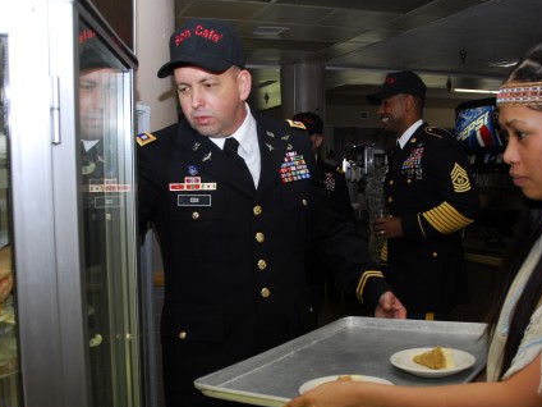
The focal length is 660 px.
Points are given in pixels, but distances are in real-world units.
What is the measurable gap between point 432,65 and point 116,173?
30.9 feet

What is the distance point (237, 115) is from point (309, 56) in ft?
25.1

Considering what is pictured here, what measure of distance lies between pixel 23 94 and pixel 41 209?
0.17 metres

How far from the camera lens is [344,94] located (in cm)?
1438

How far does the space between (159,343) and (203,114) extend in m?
1.26

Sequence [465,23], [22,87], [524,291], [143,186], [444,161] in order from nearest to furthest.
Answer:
[22,87], [524,291], [143,186], [444,161], [465,23]

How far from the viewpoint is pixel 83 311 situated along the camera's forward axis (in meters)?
1.00

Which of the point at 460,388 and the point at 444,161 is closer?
the point at 460,388

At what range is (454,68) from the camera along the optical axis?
10.5 meters

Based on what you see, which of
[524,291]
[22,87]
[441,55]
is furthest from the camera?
[441,55]

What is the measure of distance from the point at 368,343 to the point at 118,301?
0.67 metres

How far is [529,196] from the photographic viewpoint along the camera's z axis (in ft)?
3.75

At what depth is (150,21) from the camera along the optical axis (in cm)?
277

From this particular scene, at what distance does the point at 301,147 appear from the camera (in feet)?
6.55

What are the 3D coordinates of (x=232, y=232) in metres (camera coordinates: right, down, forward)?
(-0.11, 0.08, 1.82)

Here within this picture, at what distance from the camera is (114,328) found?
53.0 inches

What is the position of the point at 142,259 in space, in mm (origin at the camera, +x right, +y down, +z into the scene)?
(-516, 224, 2640)

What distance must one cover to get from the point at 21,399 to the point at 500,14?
709cm

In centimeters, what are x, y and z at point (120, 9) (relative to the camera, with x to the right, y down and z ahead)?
(-30, -38, 132)

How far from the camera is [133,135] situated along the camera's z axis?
1.40 meters

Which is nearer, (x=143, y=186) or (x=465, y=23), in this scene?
(x=143, y=186)

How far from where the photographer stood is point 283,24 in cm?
742

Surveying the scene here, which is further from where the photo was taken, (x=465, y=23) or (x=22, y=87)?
(x=465, y=23)
